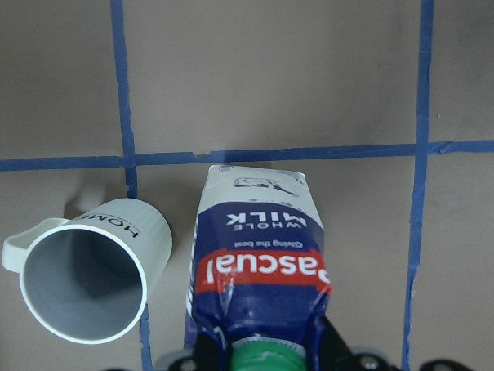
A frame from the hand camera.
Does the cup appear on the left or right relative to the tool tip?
left
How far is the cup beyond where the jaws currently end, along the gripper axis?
6.2 in
